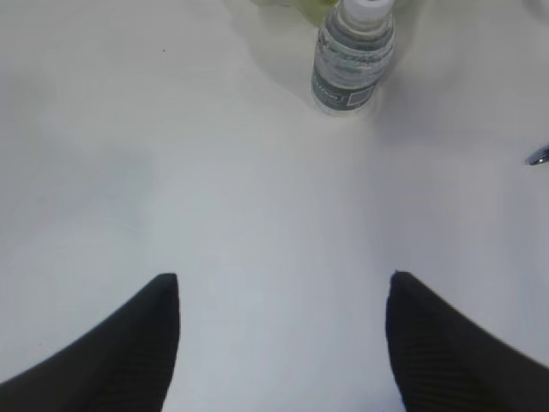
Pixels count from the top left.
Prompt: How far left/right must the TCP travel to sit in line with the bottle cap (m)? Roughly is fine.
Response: 0.05 to the right

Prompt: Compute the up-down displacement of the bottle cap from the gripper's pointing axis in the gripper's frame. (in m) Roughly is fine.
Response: 0.08 up

